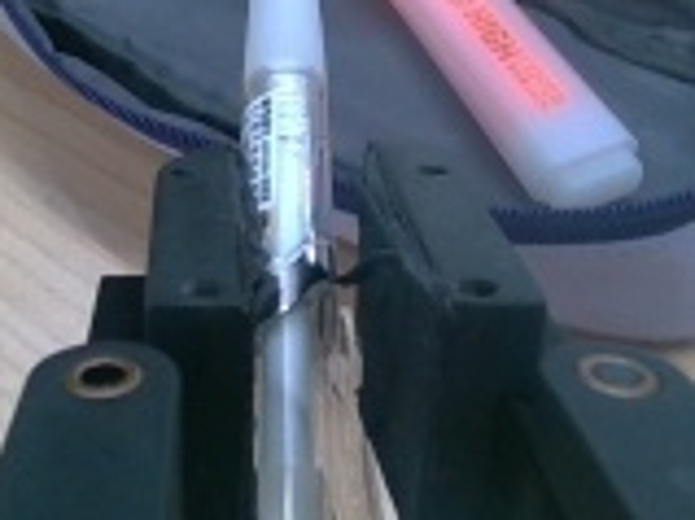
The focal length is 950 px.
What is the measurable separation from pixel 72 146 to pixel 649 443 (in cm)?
20.1

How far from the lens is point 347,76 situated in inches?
9.71

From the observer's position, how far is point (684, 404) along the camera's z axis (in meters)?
0.071

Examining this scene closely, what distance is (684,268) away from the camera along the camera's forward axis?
0.184 meters

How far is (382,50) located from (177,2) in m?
0.061

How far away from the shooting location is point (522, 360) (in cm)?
7.6

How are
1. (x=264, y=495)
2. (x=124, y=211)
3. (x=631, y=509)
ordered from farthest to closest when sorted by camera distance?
(x=124, y=211)
(x=264, y=495)
(x=631, y=509)

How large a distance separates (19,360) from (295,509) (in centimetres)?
13.4

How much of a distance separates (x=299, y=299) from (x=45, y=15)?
180 mm

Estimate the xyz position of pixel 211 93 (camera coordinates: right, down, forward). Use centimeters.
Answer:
(-3.5, -4.2, 23.7)

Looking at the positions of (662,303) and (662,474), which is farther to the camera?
(662,303)

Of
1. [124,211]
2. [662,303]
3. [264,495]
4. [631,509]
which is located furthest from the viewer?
[124,211]

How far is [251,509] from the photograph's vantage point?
8.4 cm

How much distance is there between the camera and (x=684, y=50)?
252 millimetres

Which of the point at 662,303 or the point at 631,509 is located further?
the point at 662,303

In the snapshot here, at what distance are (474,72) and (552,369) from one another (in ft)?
0.538

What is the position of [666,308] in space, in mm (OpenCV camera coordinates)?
(60, 9, 192)

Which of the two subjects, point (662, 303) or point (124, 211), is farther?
point (124, 211)

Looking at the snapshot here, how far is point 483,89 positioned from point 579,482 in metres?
0.170

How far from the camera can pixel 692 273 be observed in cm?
18.6

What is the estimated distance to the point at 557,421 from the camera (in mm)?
71

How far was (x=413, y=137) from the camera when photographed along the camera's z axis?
0.764ft

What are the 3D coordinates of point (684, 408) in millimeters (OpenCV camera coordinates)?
(23, 10, 71)
